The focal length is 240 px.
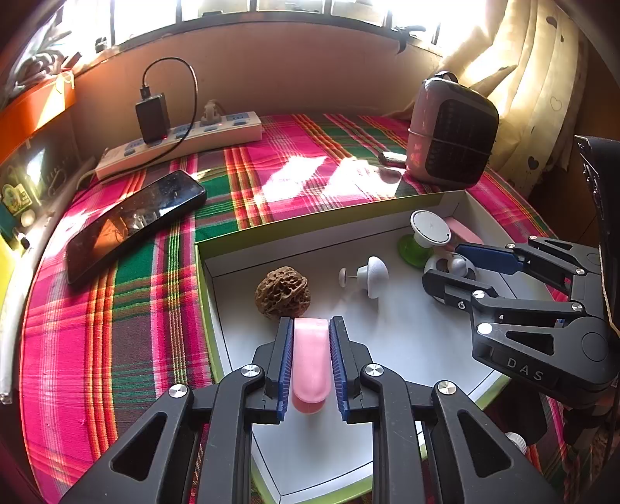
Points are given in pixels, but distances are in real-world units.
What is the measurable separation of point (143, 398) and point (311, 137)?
1.163 ft

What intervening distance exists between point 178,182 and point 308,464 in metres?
0.256

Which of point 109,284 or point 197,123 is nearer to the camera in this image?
point 109,284

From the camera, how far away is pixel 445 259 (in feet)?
0.506

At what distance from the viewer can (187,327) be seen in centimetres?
13.2

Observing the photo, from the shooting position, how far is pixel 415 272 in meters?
0.169

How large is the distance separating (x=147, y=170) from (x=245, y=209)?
0.611 feet

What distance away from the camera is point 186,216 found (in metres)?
0.191

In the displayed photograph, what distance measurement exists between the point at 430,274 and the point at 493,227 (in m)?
0.103

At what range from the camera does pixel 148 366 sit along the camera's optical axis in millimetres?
112

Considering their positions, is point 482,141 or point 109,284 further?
point 482,141

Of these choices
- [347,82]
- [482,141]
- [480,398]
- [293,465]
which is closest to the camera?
[293,465]

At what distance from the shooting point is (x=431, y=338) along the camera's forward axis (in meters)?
0.137

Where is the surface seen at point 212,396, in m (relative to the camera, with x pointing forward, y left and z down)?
(0.067, 0.033, 0.045)

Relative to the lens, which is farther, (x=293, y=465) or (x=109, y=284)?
(x=109, y=284)

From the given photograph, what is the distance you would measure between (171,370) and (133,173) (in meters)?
0.278

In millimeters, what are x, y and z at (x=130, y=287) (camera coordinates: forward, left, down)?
(143, 136, 18)

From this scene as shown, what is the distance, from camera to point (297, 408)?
101 mm

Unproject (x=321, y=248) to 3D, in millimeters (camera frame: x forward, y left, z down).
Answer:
(176, -9, -11)

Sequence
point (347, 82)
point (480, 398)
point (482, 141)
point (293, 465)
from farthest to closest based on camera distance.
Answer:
point (347, 82)
point (482, 141)
point (480, 398)
point (293, 465)

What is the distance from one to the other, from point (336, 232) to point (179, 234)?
12.8cm

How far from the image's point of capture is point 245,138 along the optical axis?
28.4cm

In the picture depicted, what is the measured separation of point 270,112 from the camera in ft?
1.316
